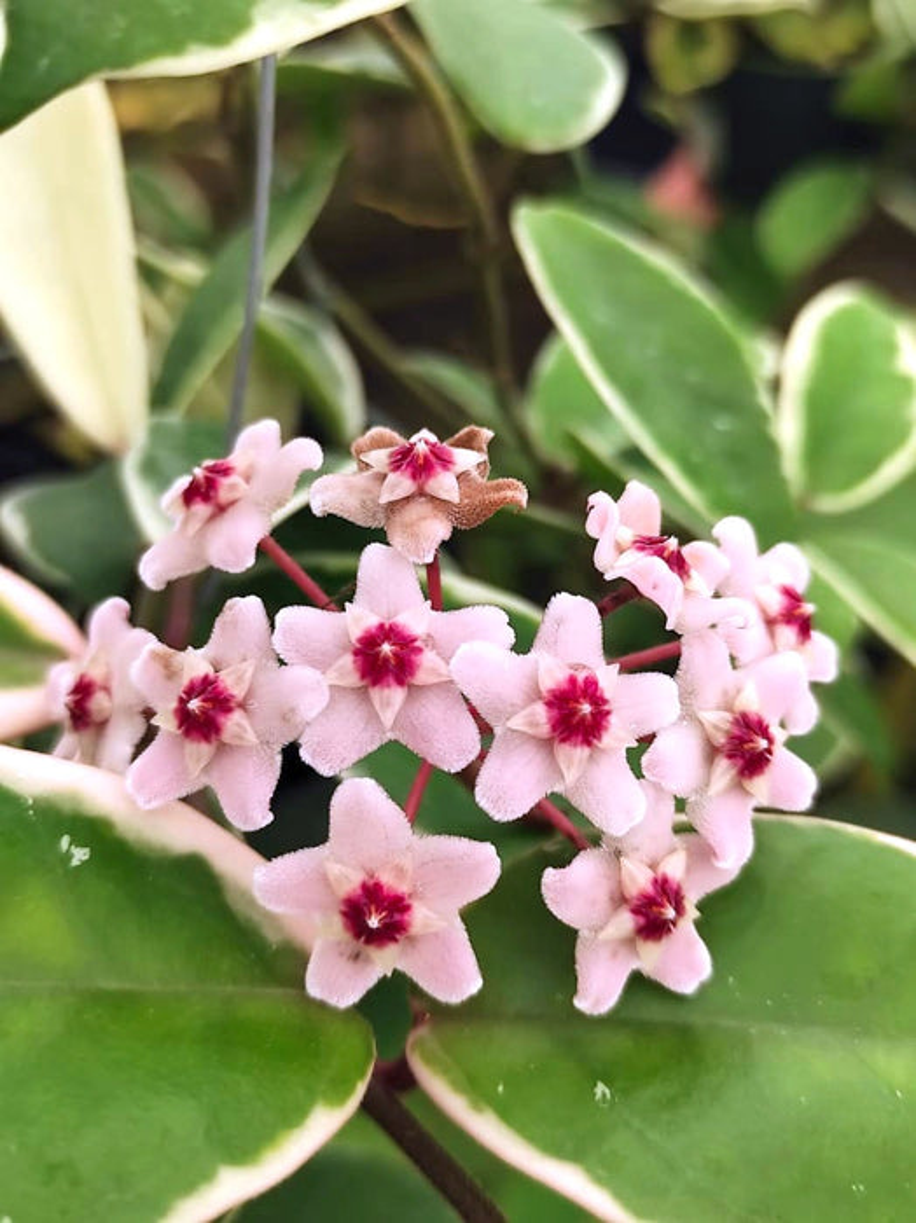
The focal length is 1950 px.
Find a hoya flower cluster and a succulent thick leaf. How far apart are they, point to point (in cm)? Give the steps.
Hoya flower cluster: pixel (462, 715), depth ~ 14.6 cm
Succulent thick leaf: pixel (661, 362), depth ~ 18.9 cm
Gap across the image ~ 3.7 cm
Depth gap = 18.9 - 14.6 = 4.3 cm
Straight-line distance = sqrt(gap across the image**2 + depth gap**2) = sqrt(3.7**2 + 4.3**2) = 5.7 cm
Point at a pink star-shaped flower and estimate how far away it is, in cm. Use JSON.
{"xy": [381, 900], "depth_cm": 14.5}
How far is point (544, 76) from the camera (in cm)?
18.6
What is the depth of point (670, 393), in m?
0.187
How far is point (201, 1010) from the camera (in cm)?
14.7
